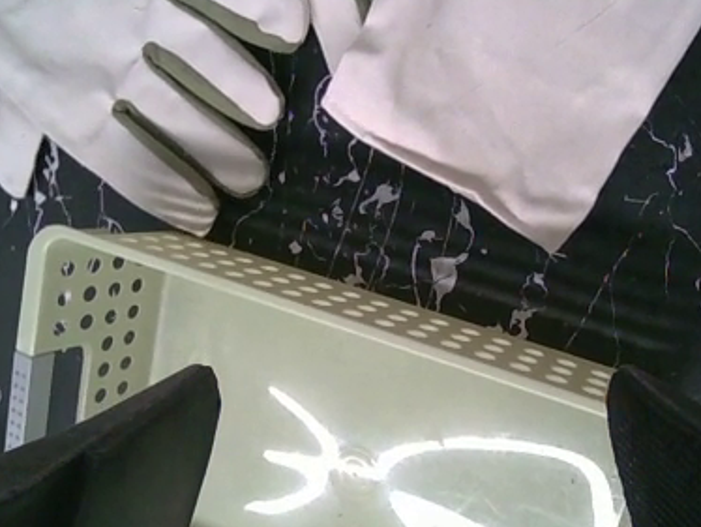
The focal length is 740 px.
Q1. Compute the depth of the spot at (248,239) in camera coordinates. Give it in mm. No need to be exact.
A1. 393 millimeters

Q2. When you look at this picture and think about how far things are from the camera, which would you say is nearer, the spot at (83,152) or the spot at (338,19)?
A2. the spot at (338,19)

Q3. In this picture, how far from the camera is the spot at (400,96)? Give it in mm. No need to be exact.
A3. 318 millimeters

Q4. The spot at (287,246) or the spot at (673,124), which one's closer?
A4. the spot at (673,124)

